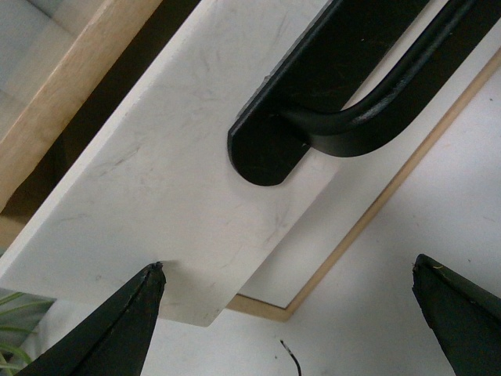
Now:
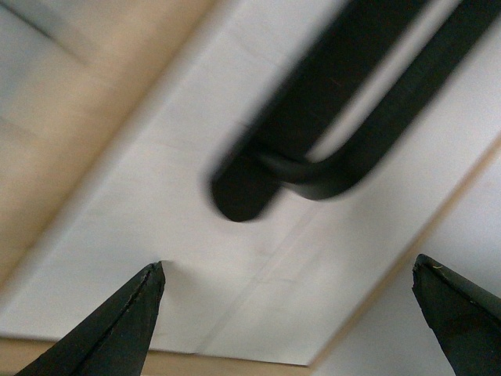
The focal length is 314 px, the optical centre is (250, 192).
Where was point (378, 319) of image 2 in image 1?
[348, 264]
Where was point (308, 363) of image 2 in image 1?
[284, 303]
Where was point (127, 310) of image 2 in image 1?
on the gripper
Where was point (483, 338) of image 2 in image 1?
on the gripper
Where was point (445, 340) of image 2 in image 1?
on the gripper
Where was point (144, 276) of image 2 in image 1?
on the gripper
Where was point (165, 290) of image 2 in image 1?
on the gripper
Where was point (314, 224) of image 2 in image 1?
hidden
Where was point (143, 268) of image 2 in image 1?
on the gripper
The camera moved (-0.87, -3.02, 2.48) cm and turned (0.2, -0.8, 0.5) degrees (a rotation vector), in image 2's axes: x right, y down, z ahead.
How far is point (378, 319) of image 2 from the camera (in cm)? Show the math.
Match in image 1: (348, 264)
Lens distortion: small
With the camera's turn undone = (348, 264) rotated by (-0.2, 0.8, -0.5) degrees = (354, 265)
Parallax in y = 265 - 319 = -54 px
Pixels from centre = 265 - 192 = 73 px
Depth = (focal length * move down - pixels from centre * move ahead) / parallax = (314 * (-3.02) - 73 * 2.48) / (-54) = (-948.28 - 181.04) / (-54) = -1129.32 / (-54) = 20.9 cm
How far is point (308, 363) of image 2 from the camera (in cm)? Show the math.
Match in image 1: (284, 303)
Lens distortion: small
With the camera's turn undone = (284, 303) rotated by (-0.2, 0.8, -0.5) degrees = (289, 304)
Parallax in y = 304 - 363 = -59 px
Pixels from centre = 304 - 192 = 112 px
Depth = (focal length * move down - pixels from centre * move ahead) / parallax = (314 * (-3.02) - 112 * 2.48) / (-59) = (-948.28 - 277.76) / (-59) = -1226.04 / (-59) = 20.8 cm
